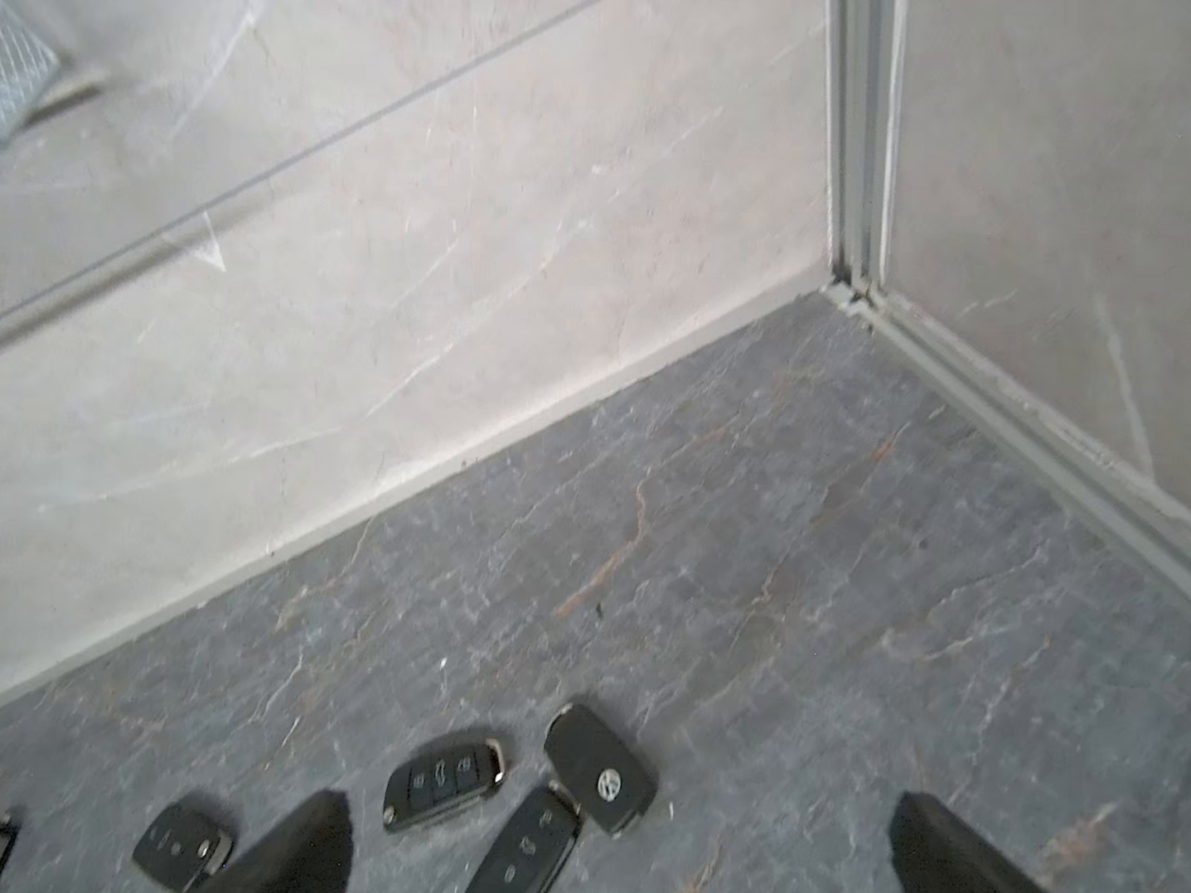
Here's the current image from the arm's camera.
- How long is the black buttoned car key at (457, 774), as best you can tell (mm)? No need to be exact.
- approx. 67 mm
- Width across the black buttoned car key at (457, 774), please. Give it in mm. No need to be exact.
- approx. 36 mm
